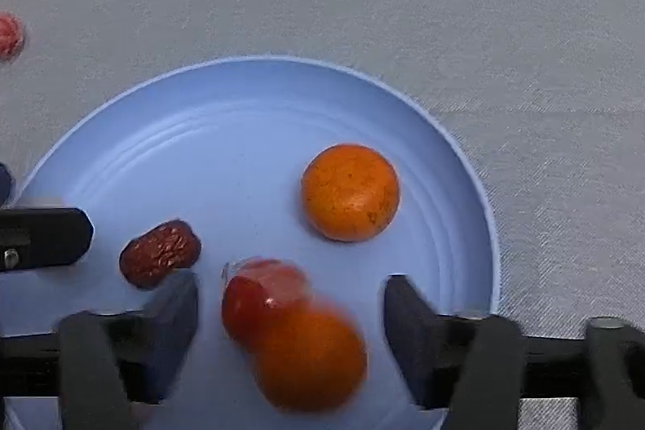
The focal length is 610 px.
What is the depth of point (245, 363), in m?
0.216
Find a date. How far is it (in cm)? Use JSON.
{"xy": [167, 246], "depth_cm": 23.4}
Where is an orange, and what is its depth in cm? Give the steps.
Pixel: (348, 183)
Edge pixels: (302, 192), (399, 192)
Span in the image = 399 - 302 = 97 px
True span: about 3.7 cm
Distance = focal length * true span / span in the image = 610 * 3.7 / 97 = 23.3 cm
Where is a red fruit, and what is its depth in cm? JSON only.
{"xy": [0, 36], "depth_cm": 33.6}
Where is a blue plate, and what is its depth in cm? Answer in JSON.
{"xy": [213, 146], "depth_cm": 27.8}
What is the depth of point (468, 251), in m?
0.220
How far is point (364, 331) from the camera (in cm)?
21.7
